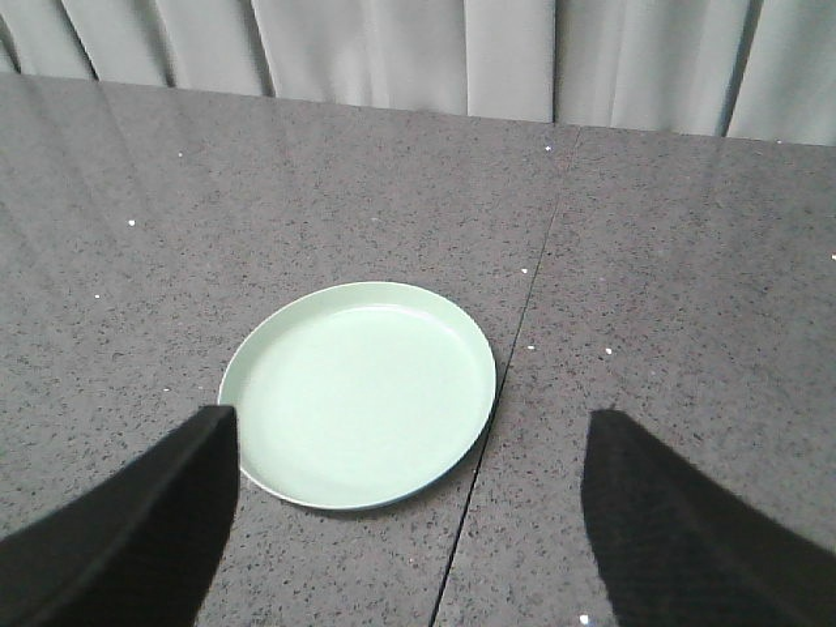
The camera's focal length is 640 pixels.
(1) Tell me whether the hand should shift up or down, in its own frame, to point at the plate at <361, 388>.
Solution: down
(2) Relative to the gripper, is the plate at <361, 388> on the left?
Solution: Yes.
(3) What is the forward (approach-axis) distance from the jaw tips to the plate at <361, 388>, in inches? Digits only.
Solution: 11.8
